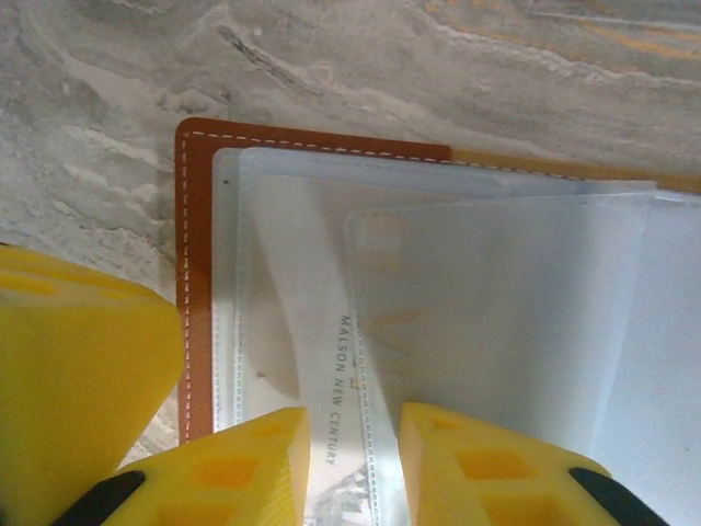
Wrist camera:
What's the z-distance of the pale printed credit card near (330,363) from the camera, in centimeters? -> 10.0 cm
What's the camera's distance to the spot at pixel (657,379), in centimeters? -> 8.5 cm
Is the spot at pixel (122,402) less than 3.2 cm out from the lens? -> no
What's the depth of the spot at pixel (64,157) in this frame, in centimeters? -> 11.0 cm
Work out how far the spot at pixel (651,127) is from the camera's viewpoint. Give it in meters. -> 0.076 m
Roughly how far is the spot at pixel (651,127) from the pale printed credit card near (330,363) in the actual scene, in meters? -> 0.079 m
